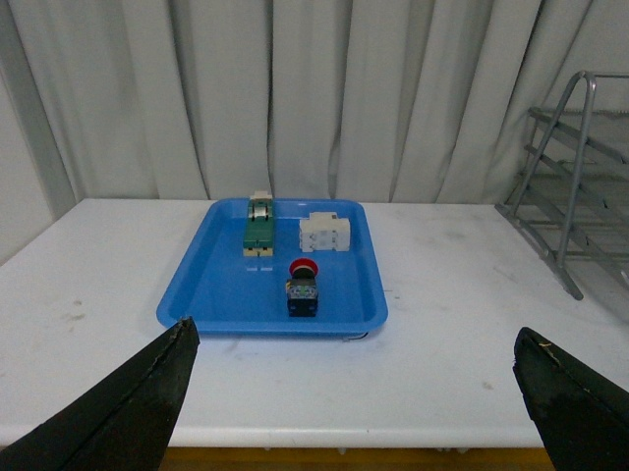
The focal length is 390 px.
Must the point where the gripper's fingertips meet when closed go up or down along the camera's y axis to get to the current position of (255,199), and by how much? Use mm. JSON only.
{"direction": "up", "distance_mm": 91}

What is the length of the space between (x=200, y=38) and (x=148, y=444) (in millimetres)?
640

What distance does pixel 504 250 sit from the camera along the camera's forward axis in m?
0.619

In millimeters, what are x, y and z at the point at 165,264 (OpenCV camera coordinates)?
(-223, 35, 588)

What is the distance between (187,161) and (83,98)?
19.6cm

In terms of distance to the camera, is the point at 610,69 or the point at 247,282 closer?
the point at 247,282

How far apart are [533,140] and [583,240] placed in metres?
0.219

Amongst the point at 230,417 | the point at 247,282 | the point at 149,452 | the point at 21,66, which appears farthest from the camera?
the point at 21,66

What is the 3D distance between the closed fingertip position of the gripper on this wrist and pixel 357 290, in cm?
43.4

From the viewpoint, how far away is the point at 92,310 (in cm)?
49.8

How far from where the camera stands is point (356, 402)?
38.4cm

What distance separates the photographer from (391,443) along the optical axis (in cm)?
35.8

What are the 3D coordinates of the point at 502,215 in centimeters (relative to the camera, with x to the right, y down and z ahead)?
(34.7, -4.8, 71.9)

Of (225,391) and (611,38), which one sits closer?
(225,391)

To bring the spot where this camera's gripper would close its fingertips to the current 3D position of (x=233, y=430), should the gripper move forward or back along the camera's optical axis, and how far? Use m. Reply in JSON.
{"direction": "forward", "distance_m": 0.258}

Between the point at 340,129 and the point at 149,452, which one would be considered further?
the point at 340,129

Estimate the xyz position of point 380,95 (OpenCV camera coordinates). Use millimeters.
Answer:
(108, -237, 637)

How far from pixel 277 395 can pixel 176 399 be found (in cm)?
32.4

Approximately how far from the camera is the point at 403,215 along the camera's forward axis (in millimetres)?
721

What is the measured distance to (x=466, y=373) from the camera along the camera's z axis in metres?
0.415

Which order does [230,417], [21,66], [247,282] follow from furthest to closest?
[21,66]
[247,282]
[230,417]

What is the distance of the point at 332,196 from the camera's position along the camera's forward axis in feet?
2.481

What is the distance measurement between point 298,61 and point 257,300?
0.373 meters

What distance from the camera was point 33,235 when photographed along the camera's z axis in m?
0.649

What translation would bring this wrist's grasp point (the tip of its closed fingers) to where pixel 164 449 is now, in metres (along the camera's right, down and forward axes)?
(-0.042, 0.025, -0.016)

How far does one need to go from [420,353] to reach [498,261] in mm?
243

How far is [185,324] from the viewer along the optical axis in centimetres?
9.4
